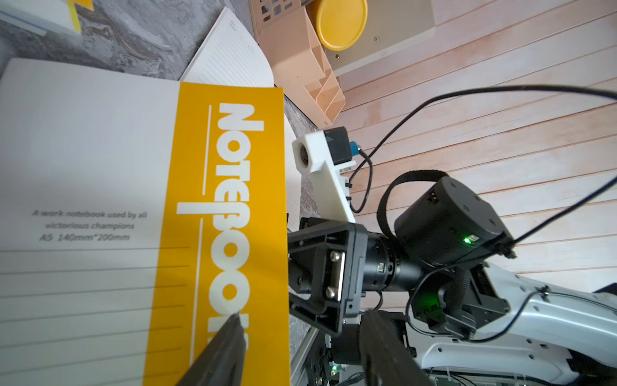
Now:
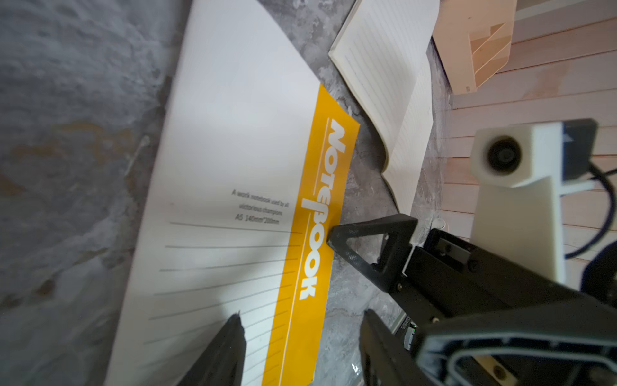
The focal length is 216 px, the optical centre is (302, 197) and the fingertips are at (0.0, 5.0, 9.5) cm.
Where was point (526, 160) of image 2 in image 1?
[308, 154]
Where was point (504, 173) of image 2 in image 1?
[306, 165]
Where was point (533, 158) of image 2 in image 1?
[310, 152]
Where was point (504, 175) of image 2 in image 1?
[307, 166]
